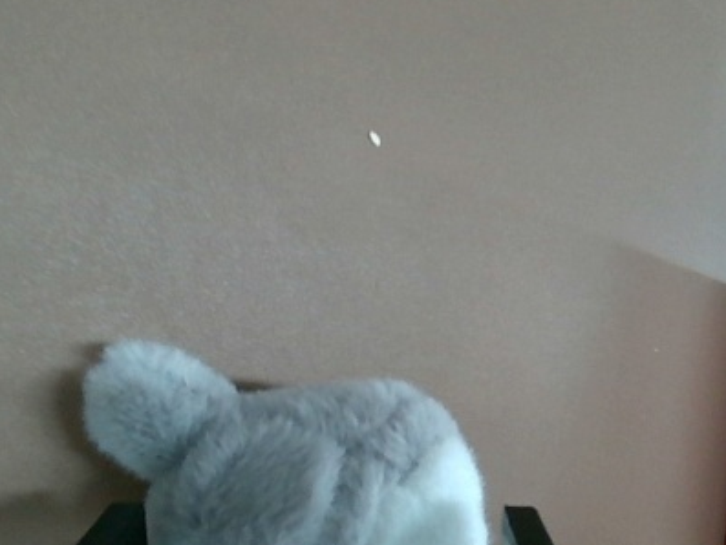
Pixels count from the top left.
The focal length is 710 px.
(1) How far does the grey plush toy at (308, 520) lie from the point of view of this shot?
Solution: around 13.9 cm
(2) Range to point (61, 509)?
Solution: around 16.3 cm
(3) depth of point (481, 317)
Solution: around 25.2 cm
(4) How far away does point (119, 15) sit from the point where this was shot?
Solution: around 17.5 cm
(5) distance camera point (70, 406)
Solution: around 16.6 cm
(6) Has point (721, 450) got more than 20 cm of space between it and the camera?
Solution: yes
